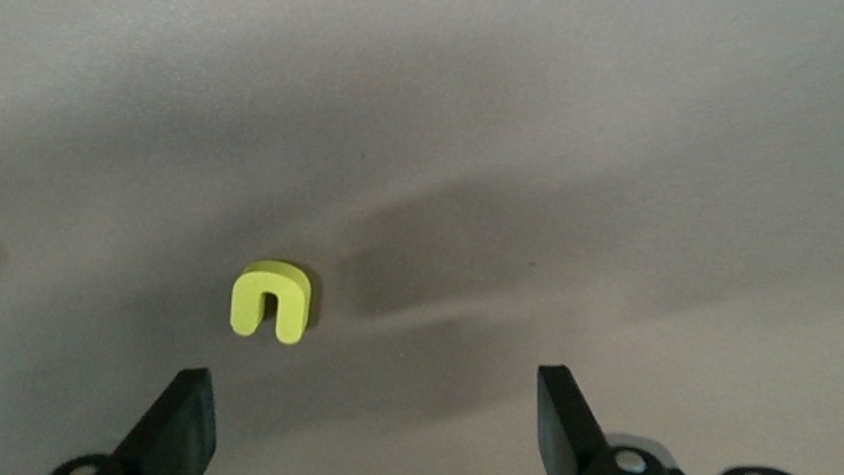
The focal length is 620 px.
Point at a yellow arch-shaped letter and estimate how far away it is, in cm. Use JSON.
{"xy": [265, 278], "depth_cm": 19.1}
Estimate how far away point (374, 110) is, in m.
0.180
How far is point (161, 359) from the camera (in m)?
0.212
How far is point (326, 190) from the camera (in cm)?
18.9
